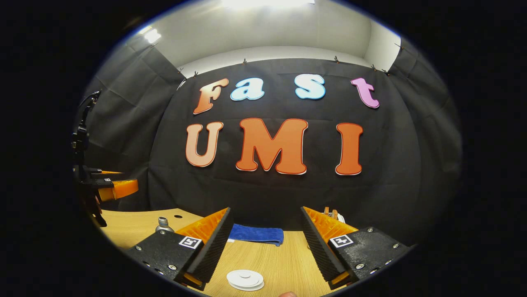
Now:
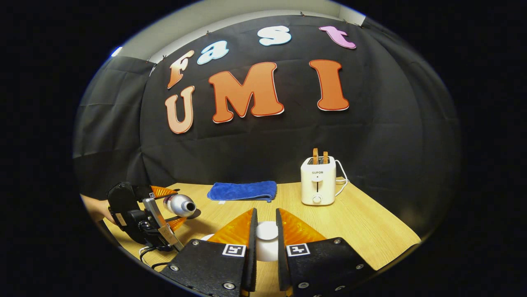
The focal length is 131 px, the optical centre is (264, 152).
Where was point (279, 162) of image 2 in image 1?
[289, 215]
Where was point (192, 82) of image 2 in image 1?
[222, 118]
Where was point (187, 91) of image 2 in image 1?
[214, 126]
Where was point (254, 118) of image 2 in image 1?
[276, 173]
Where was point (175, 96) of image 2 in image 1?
[200, 126]
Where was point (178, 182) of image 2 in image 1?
[179, 208]
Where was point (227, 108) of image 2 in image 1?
[253, 158]
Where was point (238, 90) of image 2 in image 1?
[267, 142]
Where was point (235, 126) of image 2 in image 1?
[256, 177]
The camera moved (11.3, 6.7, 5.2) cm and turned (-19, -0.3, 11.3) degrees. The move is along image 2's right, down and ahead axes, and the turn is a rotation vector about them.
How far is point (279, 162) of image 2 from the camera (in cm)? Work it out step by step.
Same point in image 1: (289, 215)
Lens distortion: too large to triangulate
Depth ≈ 63.1 cm
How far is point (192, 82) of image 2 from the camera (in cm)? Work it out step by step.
Same point in image 1: (222, 118)
Lens distortion: too large to triangulate
Depth ≈ 61.3 cm
